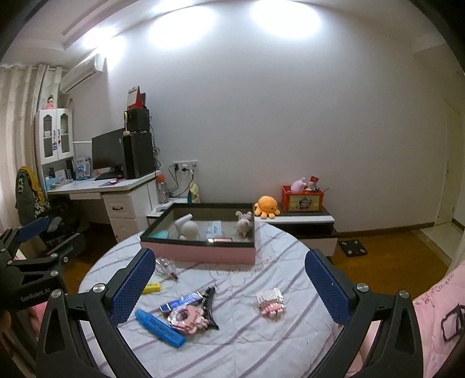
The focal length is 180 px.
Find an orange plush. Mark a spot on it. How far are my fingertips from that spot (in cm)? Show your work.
Where the fingertips would meet: pixel (230, 248), depth ≈ 12.9 cm
Orange plush: pixel (267, 205), depth ≈ 125.6 cm
Ahead = object depth − fingertip depth = 125.6 − 12.9 = 112.7 cm
Right of the fingertips ≈ 27.3 cm
Down from the fingertips ≈ 0.6 cm
Straight-line distance = √(ahead² + right² + down²) = √(112.7² + 27.3² + 0.6²) = 116.0 cm
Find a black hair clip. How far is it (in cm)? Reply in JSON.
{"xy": [207, 303], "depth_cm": 26.3}
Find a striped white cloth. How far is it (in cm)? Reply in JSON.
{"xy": [250, 344], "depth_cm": 18.9}
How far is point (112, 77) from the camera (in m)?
1.32
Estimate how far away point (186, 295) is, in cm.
28.9
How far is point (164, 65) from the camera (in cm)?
125.4
